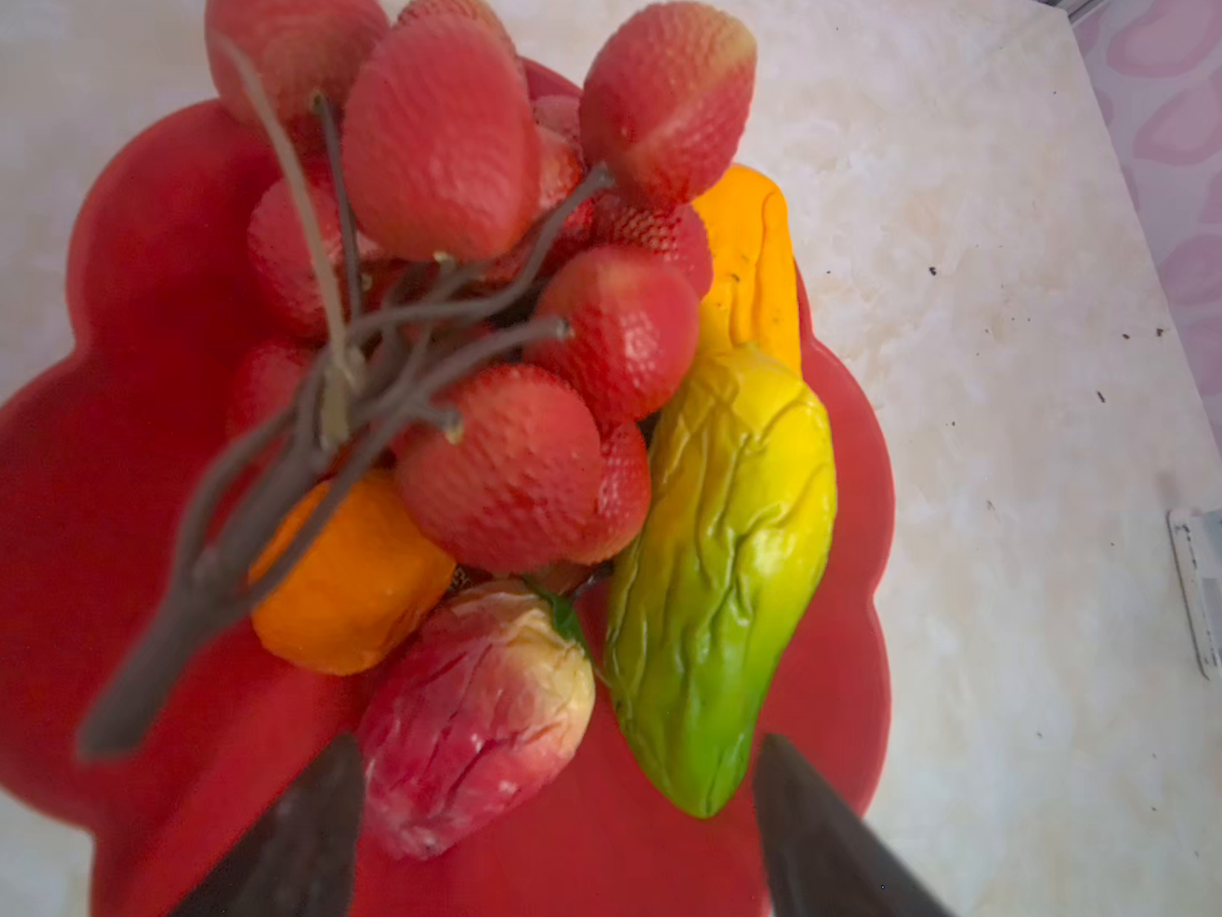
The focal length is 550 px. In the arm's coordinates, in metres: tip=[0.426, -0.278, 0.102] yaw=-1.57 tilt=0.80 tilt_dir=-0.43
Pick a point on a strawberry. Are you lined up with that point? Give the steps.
Strawberry: pixel (477, 707)
Spot straight below the gripper: (479, 719)
Offset right in the image: about 0.000 m
Offset up in the image: about 0.003 m
Image right, in the arm's axes = (cos(yaw), sin(yaw)) = (cos(-1.57), sin(-1.57)) = (0.001, -1.000)
Image up, in the arm's axes = (-sin(yaw), cos(yaw)) = (1.000, 0.001)
Move = offset right * image right + offset up * image up = 0.000 * (0.001, -1.000) + 0.003 * (1.000, 0.001) = (0.003, 0.000) m
Target = tip + move = (0.426, -0.278) + (0.003, 0.000) = (0.429, -0.278) m
Length of the move = sqrt(0.003^2 + 0.000^2) = 0.003 m
Lined up (within 0.02 m)? 0.003 < 0.02, so yes
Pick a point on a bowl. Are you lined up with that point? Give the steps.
Bowl: pixel (43, 556)
Spot straight below the gripper: (479, 719)
Offset right in the image: about -0.091 m
Offset up in the image: about 0.035 m
Image right, in the arm's axes = (cos(yaw), sin(yaw)) = (cos(-1.57), sin(-1.57)) = (0.001, -1.000)
Image up, in the arm's axes = (-sin(yaw), cos(yaw)) = (1.000, 0.001)
Move = offset right * image right + offset up * image up = -0.091 * (0.001, -1.000) + 0.035 * (1.000, 0.001) = (0.035, 0.091) m
Target = tip + move = (0.426, -0.278) + (0.035, 0.091) = (0.461, -0.187) m
Length of the move = sqrt(0.035^2 + 0.091^2) = 0.097 m
Lined up (within 0.02 m)? 0.097 >= 0.02, so no
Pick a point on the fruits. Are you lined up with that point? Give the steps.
Fruits: pixel (503, 470)
Spot straight below the gripper: (479, 719)
Offset right in the image: about -0.011 m (as if seen from straight overhead; perspective puts the point's pixel right of the landing spot)
Offset up in the image: about 0.047 m
Image right, in the arm's axes = (cos(yaw), sin(yaw)) = (cos(-1.57), sin(-1.57)) = (0.001, -1.000)
Image up, in the arm's axes = (-sin(yaw), cos(yaw)) = (1.000, 0.001)
Move = offset right * image right + offset up * image up = -0.011 * (0.001, -1.000) + 0.047 * (1.000, 0.001) = (0.047, 0.011) m
Target = tip + move = (0.426, -0.278) + (0.047, 0.011) = (0.473, -0.267) m
Length of the move = sqrt(0.047^2 + 0.011^2) = 0.048 m
Lined up (within 0.02 m)? 0.048 >= 0.02, so no
